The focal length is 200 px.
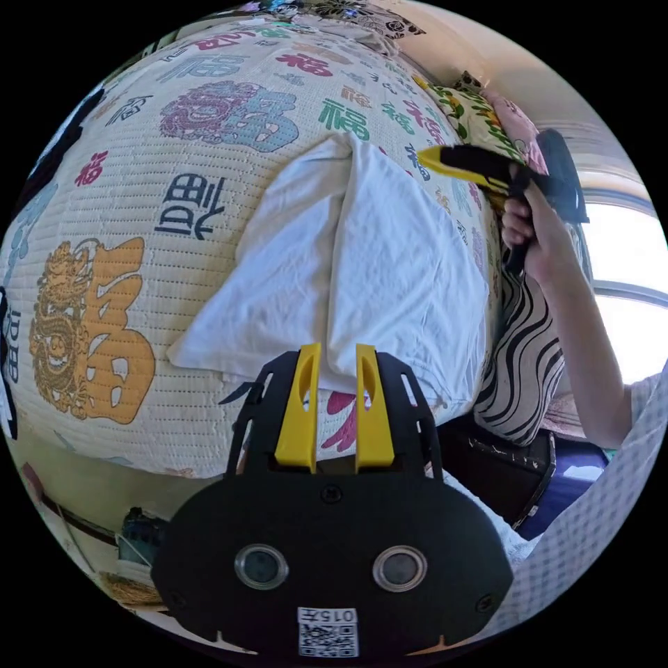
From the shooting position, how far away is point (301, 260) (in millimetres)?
171

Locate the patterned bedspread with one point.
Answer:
[104, 229]

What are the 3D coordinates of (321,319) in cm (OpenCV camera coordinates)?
(-1.4, -2.1, 18.6)

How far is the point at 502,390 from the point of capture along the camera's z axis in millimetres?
468

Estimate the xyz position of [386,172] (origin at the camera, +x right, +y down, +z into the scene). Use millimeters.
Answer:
(66, -224, 197)

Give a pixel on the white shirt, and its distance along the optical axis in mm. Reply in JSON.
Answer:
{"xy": [369, 278], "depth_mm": 206}

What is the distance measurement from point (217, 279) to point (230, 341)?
5.3 cm

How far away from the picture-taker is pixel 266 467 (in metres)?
0.056

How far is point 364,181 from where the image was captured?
0.589 feet

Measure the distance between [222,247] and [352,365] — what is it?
0.167 m

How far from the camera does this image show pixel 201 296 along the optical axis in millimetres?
133

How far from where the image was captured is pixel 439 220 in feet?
0.941

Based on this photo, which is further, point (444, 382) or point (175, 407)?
point (444, 382)

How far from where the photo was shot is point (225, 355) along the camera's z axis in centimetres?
14.3

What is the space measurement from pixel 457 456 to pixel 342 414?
0.610m

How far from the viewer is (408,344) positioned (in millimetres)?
260

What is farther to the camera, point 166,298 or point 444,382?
point 444,382

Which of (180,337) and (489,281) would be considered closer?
(180,337)

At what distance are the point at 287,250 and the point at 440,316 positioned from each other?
0.868 feet
